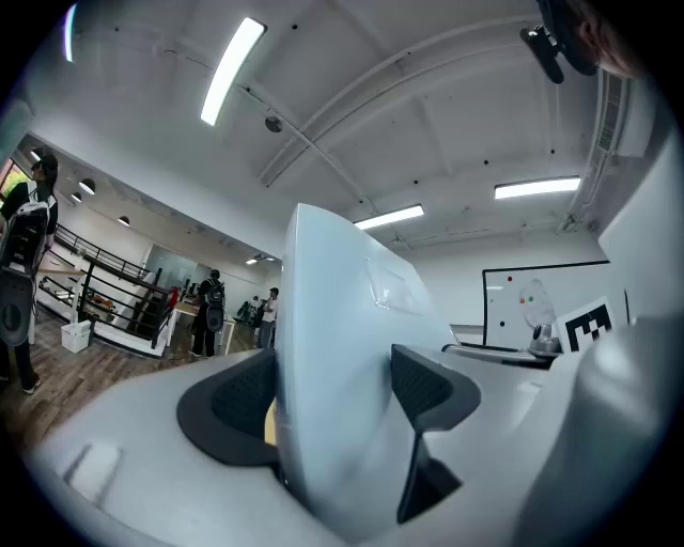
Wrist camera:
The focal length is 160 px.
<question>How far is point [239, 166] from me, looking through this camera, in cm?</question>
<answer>249.1 cm</answer>
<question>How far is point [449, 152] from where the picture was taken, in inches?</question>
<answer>66.9 in</answer>
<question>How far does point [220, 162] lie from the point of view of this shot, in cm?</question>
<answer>221.7 cm</answer>
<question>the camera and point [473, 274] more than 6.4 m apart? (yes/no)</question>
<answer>no</answer>
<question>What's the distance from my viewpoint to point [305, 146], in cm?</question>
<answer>205.4 cm</answer>
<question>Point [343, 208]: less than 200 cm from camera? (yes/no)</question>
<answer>no</answer>
